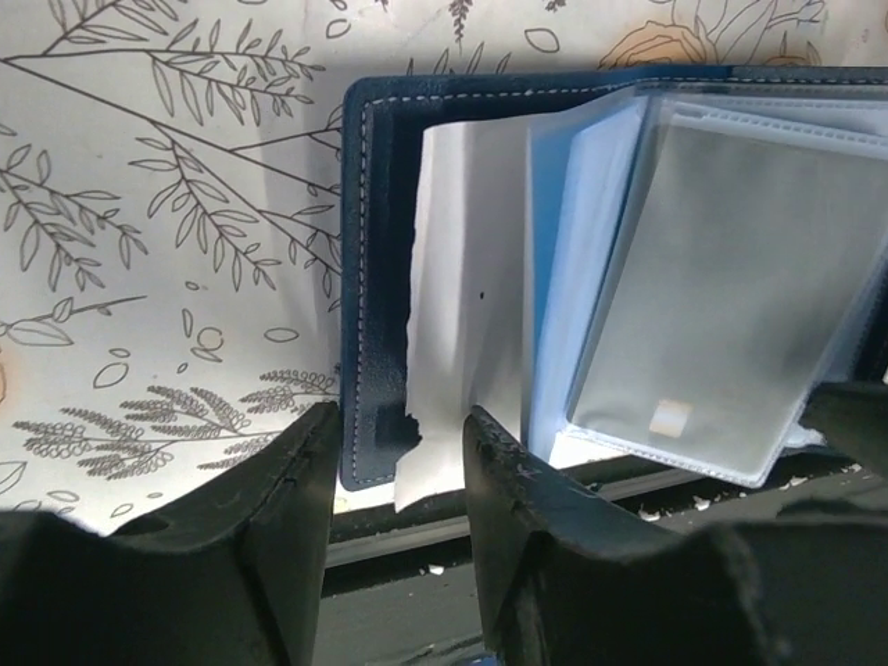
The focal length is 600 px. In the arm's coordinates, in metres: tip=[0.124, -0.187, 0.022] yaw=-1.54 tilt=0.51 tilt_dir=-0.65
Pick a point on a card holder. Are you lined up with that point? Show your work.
Card holder: at (397, 104)
Spot straight below the gripper: (392, 404)
Gap right in the image ≈ 0.001 m
Gap up in the image ≈ 0.072 m
Image right, in the arm's axes = (cos(yaw), sin(yaw)) = (cos(-1.54), sin(-1.54)) = (0.031, -1.000)
Image up, in the arm's axes = (-sin(yaw), cos(yaw)) = (1.000, 0.031)
Move = gap right · image right + gap up · image up = 0.001 · (0.031, -1.000) + 0.072 · (1.000, 0.031) = (0.072, 0.001) m
Target = tip + move = (0.124, -0.187) + (0.072, 0.001) = (0.196, -0.186) m
Length of the move = √(0.072² + 0.001²) = 0.072 m
Lined up (within 0.02 m)? 0.072 ≥ 0.02, so no
